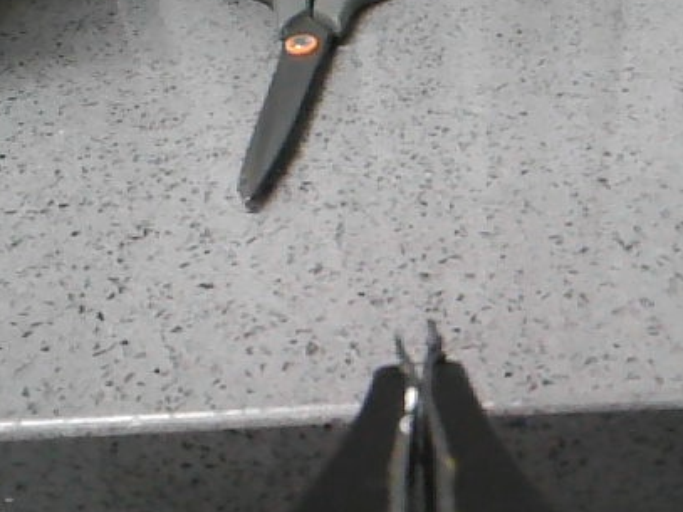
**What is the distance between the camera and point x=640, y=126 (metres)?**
Approximately 0.239 m.

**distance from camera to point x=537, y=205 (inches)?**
Estimated at 8.5 in.

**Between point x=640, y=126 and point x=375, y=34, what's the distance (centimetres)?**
~11.0 cm

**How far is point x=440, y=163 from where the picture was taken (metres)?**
Estimated at 0.235 m.

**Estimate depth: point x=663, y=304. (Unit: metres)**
Point x=663, y=304 sits about 0.184 m away.

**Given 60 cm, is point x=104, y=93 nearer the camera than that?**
yes

